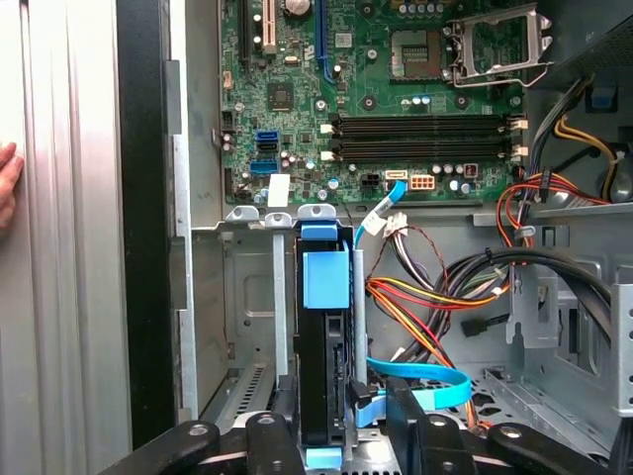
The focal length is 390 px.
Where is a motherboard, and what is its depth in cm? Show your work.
Pixel: (343, 99)
Edges: (223, 102), (522, 102)
Size in the image = 522 - 223 = 299 px
Physical size ~ 24.2 cm
Distance = focal length * physical size / size in the image = 390 * 24.2 / 299 = 31.6 cm
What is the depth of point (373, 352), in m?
0.341
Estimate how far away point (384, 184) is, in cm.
31.6
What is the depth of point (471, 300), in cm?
26.3
